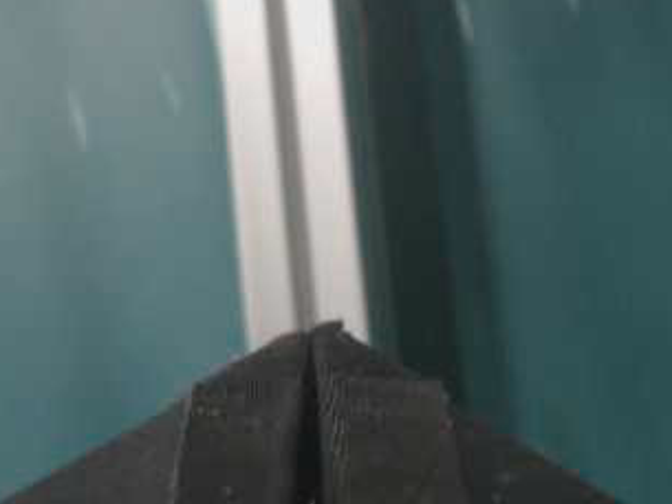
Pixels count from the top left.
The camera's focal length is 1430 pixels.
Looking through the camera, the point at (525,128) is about 40 centimeters away.
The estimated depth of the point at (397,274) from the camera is 40 centimeters.
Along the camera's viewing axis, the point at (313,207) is 36 centimeters out.
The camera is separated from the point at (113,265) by 41 centimeters.
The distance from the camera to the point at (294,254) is 36 centimeters.
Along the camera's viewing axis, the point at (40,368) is 41 centimeters out.
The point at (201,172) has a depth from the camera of 41 centimeters.
